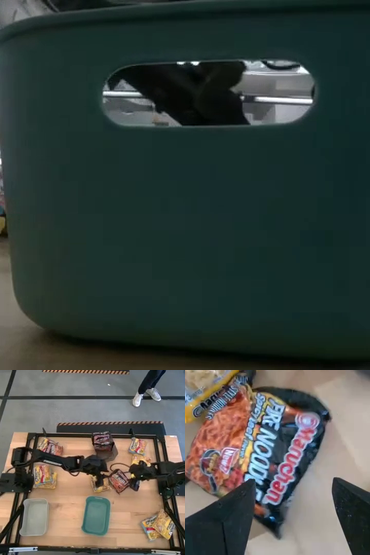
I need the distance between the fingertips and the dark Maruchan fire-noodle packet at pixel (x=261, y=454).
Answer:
Roughly 6.0 cm.
